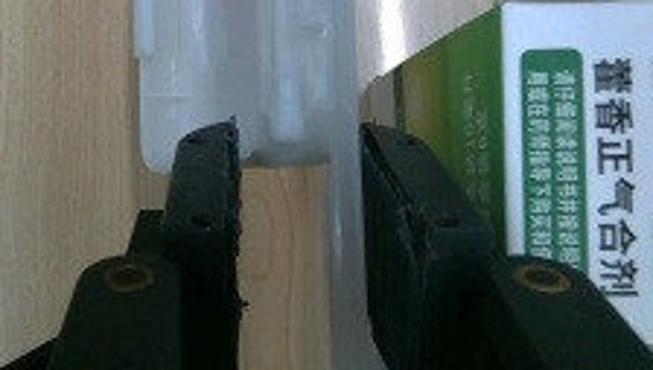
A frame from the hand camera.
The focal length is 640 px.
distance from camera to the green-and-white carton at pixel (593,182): 95 mm
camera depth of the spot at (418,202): 78 mm
